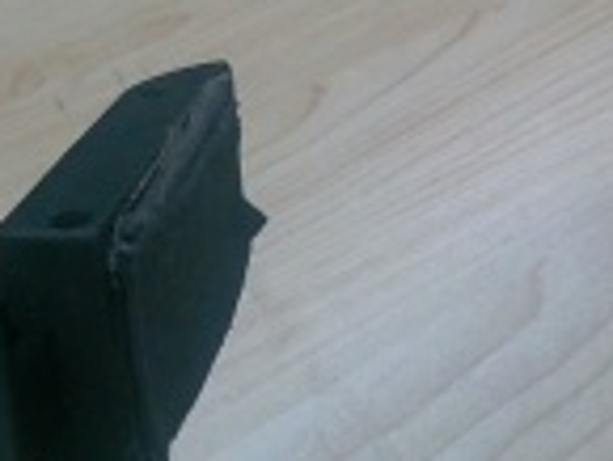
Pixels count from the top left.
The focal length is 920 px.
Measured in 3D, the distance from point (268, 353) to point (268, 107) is 9 centimetres.
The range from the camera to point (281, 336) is 25 centimetres.
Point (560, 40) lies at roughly 30 centimetres from the camera.
